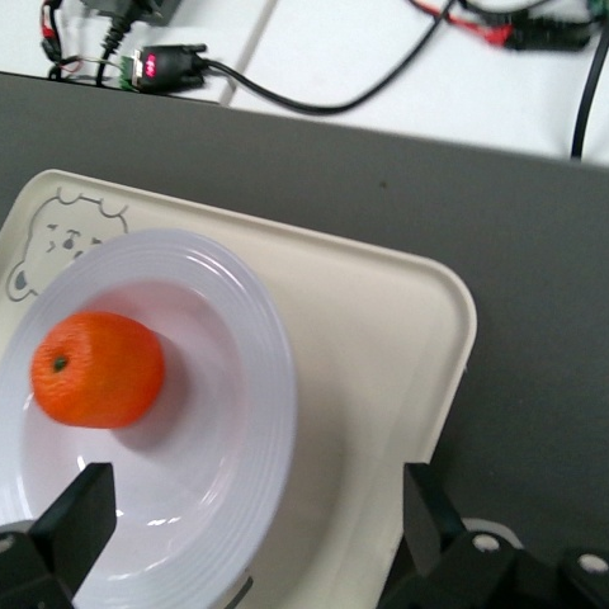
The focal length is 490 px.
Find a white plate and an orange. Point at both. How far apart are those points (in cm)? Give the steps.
White plate: pixel (203, 462), depth ≈ 27.8 cm
Orange: pixel (98, 364), depth ≈ 25.4 cm
Difference in the image plane ≈ 7.7 cm
Depth difference = 27.8 - 25.4 = 2.4 cm
Straight-line distance = √(difference in the image plane² + depth difference²) = √(7.7² + 2.4²) = 8.1 cm
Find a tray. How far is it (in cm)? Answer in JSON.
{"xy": [381, 320], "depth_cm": 25.5}
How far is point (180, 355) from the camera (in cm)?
29.7
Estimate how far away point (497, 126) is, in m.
0.267
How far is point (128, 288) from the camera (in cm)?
28.9
